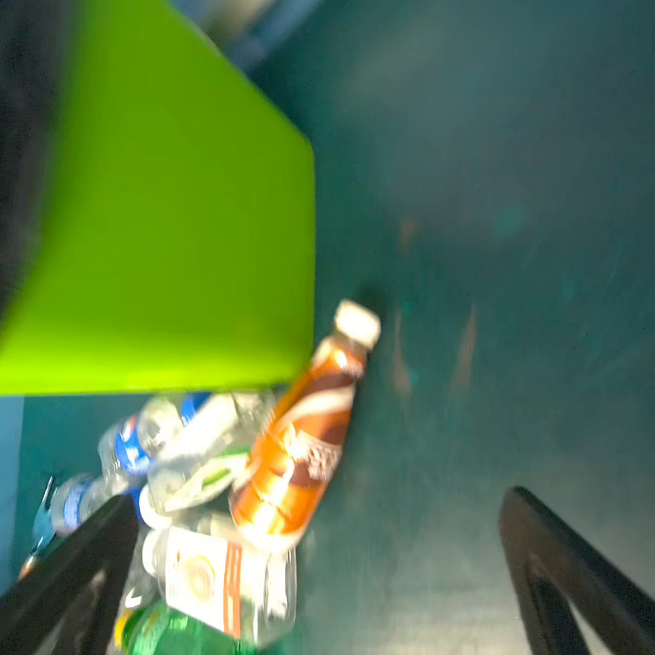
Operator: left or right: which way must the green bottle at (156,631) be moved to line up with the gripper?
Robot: right
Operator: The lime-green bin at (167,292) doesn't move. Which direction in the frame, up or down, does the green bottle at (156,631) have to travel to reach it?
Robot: up
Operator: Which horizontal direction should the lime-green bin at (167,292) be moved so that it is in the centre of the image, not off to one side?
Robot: right
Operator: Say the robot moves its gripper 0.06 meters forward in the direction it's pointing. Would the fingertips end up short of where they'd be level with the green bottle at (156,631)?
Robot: yes
